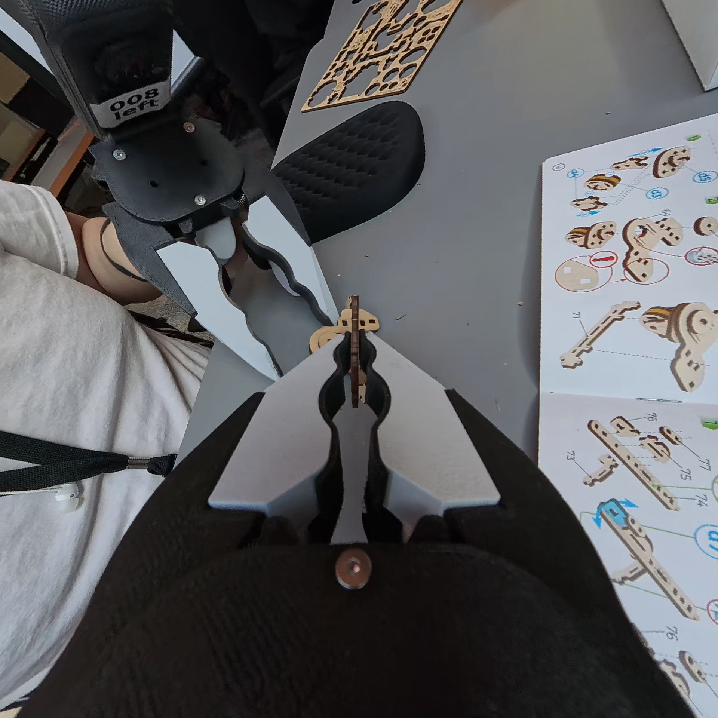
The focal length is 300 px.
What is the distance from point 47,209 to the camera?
0.927 feet

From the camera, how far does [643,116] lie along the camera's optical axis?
0.561 ft

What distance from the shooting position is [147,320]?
38.4 centimetres

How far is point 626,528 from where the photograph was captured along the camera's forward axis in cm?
11.0

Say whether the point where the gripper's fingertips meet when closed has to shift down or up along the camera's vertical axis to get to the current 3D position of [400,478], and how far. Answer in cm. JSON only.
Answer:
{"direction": "down", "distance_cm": 4.1}

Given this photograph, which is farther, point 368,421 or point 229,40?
point 229,40

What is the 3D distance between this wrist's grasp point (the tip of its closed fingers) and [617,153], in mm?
179

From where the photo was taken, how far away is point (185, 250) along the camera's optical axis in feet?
0.564

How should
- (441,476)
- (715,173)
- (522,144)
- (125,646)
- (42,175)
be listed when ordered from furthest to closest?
(42,175) → (522,144) → (715,173) → (441,476) → (125,646)

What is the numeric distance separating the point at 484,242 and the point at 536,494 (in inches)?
6.56

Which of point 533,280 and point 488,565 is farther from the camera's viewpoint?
point 533,280

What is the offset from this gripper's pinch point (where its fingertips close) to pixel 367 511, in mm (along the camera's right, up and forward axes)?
(6, -95, 9)

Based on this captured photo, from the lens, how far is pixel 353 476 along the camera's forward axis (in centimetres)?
17.4

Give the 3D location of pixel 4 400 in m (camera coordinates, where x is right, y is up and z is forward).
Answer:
(-0.232, -0.027, 0.197)

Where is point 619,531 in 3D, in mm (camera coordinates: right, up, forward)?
(96, -63, 111)

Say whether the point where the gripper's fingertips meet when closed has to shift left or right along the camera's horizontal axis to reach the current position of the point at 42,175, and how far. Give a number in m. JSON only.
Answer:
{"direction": "left", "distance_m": 1.956}

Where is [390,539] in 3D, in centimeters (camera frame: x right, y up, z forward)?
(1.6, -9.1, 15.1)

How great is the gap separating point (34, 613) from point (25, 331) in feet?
0.614

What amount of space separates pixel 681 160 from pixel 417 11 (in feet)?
1.180

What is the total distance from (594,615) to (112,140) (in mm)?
255

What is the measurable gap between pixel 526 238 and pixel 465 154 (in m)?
0.098

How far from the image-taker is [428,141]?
0.252 m

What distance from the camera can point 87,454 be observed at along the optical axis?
0.216 m

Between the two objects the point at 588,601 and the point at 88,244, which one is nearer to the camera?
the point at 588,601

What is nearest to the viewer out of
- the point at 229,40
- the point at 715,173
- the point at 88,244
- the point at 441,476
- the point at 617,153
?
the point at 441,476

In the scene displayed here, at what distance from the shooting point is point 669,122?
6.40 inches

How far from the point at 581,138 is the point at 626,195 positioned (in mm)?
60
